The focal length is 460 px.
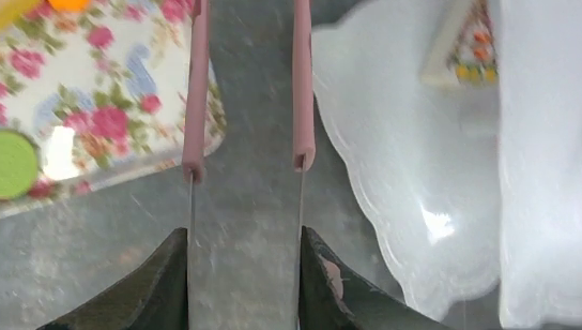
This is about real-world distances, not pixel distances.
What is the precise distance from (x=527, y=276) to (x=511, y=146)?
7.2 centimetres

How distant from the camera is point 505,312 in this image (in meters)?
0.244

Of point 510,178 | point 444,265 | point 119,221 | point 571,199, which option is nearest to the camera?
point 510,178

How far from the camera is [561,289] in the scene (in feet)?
0.853

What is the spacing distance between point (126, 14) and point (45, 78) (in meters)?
0.068

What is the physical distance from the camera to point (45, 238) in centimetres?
30.3

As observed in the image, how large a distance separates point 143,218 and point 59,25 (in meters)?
0.140

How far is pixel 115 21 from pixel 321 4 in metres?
0.148

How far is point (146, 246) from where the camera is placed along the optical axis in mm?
324

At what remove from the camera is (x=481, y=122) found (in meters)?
0.374

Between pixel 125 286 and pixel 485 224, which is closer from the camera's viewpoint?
pixel 125 286

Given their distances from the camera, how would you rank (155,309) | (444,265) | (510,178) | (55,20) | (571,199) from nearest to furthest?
(155,309) < (510,178) < (571,199) < (55,20) < (444,265)

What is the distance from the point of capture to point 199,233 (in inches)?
13.17

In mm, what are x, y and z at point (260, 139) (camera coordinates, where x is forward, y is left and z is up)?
(342, 23, 18)

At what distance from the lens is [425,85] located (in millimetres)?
373

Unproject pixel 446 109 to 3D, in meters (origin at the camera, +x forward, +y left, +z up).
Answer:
(0.381, -0.122, 0.043)

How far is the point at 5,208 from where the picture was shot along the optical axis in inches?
11.05

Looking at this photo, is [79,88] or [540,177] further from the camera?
[79,88]

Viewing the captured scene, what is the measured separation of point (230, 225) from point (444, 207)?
17.7cm

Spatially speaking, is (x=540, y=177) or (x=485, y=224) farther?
(x=485, y=224)

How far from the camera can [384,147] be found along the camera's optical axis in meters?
0.366

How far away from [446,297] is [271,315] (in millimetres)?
141

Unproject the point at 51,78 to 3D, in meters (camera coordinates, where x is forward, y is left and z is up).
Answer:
(0.292, 0.157, 0.057)
